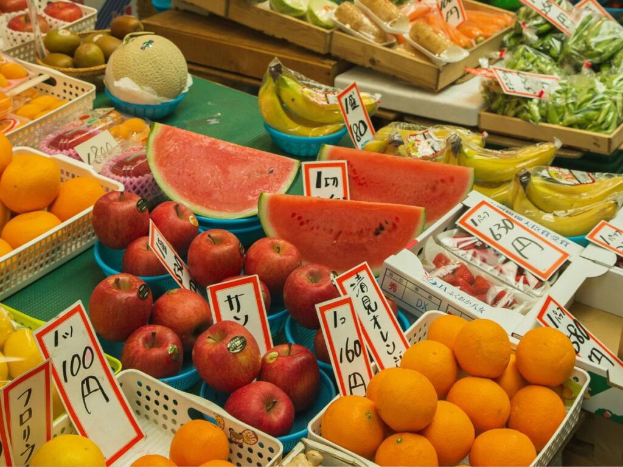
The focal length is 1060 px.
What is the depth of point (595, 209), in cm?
148.9
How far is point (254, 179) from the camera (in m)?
1.608
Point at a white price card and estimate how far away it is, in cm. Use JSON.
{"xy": [514, 239], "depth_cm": 142.6}
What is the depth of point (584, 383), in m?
1.195
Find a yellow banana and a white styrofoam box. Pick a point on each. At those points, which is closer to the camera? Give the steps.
Yellow banana: at (504, 160), depth ≈ 161.2 cm
White styrofoam box: at (420, 99), depth ≈ 191.7 cm
Depths: 161.2 < 191.7
Closer to the camera: yellow banana
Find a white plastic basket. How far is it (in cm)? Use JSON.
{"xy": [59, 114], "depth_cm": 165.4}
